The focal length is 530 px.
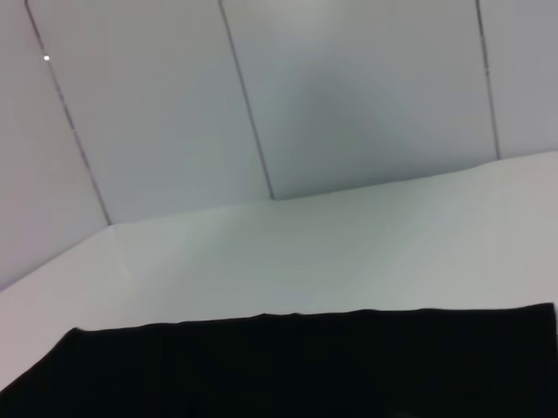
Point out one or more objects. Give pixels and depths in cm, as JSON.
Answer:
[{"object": "black shirt", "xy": [305, 366], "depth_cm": 43.6}]

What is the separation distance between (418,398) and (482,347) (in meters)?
0.072

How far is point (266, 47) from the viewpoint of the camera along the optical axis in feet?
2.840

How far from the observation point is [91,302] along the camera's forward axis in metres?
0.723

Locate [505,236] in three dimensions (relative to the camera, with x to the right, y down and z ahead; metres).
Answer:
(0.238, 0.028, 0.574)

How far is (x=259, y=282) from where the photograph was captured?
63.1 centimetres

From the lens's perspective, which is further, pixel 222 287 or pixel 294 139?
pixel 294 139

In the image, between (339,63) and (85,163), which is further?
(85,163)

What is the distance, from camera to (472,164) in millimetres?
823

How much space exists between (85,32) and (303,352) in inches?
30.94

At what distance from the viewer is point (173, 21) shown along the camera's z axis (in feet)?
2.975

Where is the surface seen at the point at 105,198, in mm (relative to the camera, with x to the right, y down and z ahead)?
(-375, -26, 1113)

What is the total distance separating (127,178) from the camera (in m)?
1.073

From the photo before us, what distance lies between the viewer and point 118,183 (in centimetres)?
108.7

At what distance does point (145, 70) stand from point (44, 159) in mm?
266

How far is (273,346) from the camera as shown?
0.479m

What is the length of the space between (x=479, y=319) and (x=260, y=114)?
0.579m

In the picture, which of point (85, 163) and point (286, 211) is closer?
point (286, 211)
